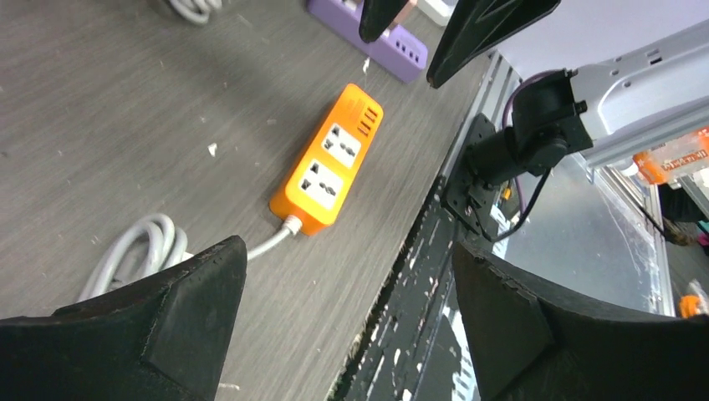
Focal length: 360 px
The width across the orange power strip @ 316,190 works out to 0.049 metres.
